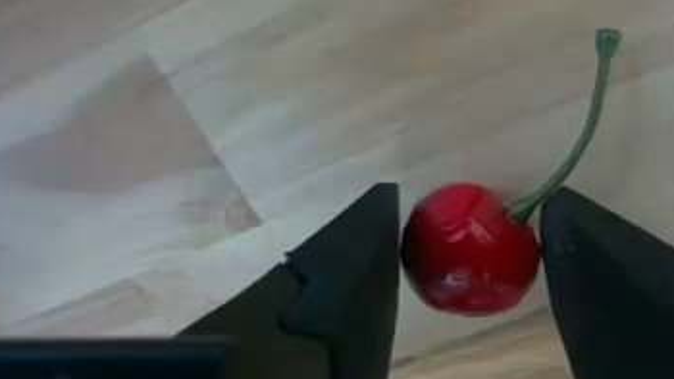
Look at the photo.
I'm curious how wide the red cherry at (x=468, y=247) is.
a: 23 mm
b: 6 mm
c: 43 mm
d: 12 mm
a

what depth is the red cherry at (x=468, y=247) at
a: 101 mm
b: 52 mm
a

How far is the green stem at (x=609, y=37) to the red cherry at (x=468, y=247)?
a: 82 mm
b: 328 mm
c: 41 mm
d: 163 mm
c

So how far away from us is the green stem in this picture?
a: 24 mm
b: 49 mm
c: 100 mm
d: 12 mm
c

